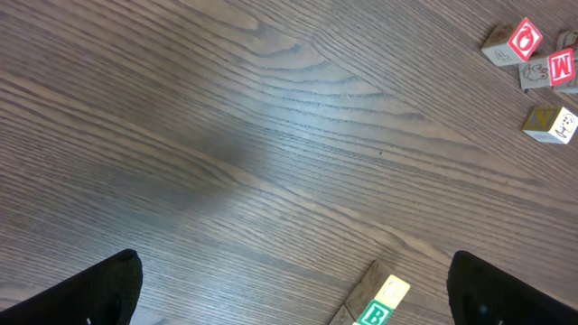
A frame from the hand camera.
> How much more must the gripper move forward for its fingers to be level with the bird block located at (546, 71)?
9.0 inches
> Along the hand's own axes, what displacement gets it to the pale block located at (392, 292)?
right 4.1 inches, then down 6.8 inches, then forward 5.3 inches
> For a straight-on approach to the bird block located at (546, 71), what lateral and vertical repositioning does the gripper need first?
right 10.0 inches, then up 1.1 inches
